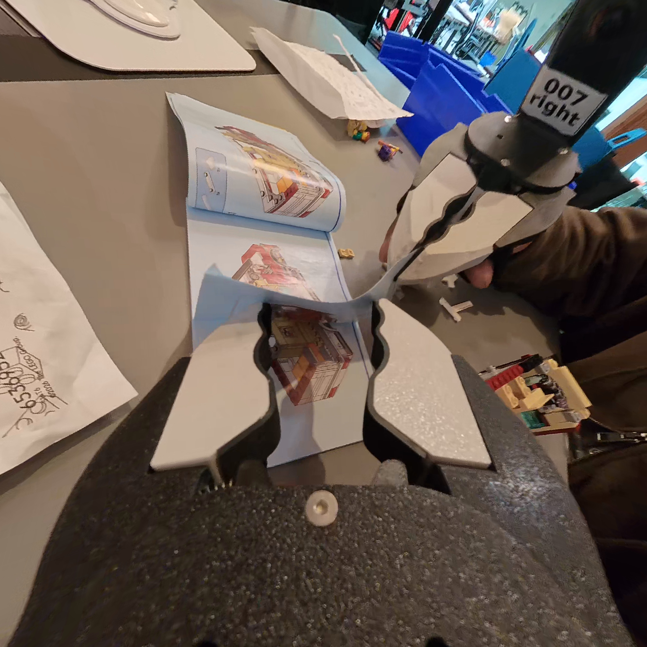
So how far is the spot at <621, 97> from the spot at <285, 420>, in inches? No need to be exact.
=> 117 in
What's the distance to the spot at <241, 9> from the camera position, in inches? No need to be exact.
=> 17 in
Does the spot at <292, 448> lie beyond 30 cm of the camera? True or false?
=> false
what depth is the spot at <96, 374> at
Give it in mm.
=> 125 mm
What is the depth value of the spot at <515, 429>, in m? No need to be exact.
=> 0.07 m
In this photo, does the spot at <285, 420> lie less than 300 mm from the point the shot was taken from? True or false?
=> true
